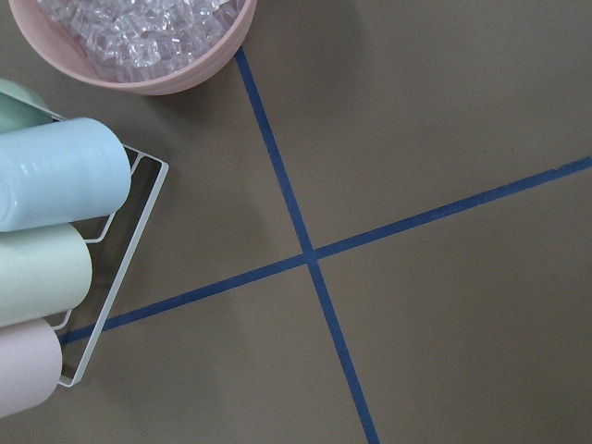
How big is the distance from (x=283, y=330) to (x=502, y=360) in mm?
195

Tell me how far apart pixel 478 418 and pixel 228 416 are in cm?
22.3

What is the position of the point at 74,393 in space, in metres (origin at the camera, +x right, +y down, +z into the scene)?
(-0.209, 0.159, 0.404)

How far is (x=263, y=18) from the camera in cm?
40.9

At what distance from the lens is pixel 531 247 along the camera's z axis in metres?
0.381

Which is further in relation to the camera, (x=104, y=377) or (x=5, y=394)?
(x=104, y=377)

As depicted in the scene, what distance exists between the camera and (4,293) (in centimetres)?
26.6

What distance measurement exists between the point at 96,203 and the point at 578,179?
400 millimetres

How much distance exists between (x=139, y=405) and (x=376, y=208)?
0.935ft

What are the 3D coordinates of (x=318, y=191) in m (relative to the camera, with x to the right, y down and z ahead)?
(0.021, -0.030, 0.397)

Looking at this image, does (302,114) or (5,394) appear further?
(302,114)

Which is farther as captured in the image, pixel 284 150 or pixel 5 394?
pixel 284 150

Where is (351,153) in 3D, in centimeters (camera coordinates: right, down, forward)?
(5.1, -6.6, 39.7)

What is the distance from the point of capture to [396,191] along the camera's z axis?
39.2 centimetres

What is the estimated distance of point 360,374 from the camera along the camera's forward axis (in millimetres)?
386

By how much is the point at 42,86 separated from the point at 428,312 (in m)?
0.427

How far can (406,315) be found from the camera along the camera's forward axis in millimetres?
386

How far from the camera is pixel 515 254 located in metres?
0.382

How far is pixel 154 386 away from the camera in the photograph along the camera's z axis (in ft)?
1.309

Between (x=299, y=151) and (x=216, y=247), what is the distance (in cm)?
11.8

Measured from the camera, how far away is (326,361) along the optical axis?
0.389m
